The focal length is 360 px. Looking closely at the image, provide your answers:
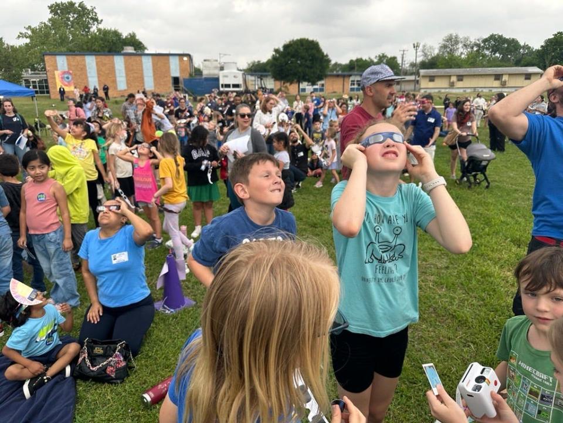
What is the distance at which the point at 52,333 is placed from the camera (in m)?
3.29

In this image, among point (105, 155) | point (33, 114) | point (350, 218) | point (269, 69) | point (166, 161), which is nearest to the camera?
point (350, 218)

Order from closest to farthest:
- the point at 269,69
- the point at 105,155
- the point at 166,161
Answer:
the point at 166,161 → the point at 105,155 → the point at 269,69

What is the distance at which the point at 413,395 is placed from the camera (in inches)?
116

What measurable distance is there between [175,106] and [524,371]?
68.1 feet

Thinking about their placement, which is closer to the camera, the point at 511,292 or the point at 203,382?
the point at 203,382

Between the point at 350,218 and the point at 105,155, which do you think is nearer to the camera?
the point at 350,218

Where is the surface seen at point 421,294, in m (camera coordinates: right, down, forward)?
(1.67, 0.98, 4.34)

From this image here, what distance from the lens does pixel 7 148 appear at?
8.66 metres

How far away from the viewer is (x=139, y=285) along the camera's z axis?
12.1 feet

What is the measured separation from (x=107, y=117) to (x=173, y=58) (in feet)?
130

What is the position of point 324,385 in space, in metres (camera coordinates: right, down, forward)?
(0.13, 0.54, 1.14)

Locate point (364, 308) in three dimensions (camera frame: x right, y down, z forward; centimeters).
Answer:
(43, 51, 191)

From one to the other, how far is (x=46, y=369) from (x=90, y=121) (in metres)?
8.65

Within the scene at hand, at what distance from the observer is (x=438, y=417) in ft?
4.69

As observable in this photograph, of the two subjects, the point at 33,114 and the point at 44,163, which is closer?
the point at 44,163

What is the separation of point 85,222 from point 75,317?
4.04 ft

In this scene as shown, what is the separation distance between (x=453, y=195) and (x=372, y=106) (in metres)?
5.30

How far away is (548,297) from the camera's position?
174 cm

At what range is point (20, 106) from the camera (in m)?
28.8

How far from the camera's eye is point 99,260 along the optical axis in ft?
11.5

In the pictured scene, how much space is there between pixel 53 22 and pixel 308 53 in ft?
178

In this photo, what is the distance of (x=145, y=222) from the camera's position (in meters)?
3.45
